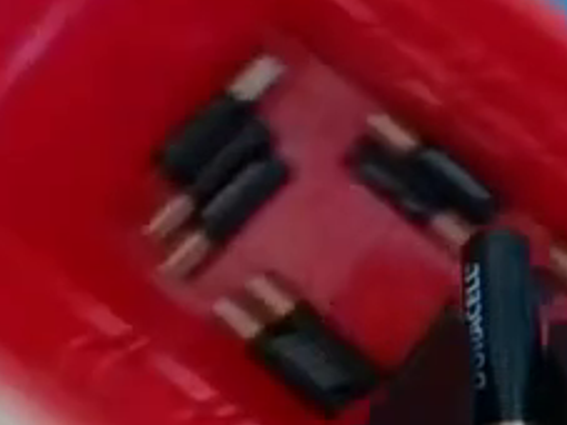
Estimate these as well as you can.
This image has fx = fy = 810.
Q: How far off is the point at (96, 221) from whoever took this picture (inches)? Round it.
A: 9 in
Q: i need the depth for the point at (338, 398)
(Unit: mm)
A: 208 mm
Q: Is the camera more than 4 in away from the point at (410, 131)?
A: yes
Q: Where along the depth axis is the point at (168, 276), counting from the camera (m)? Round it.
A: 0.22 m
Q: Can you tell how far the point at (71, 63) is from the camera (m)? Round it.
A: 0.18 m
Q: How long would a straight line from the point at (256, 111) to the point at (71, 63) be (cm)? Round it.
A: 6 cm
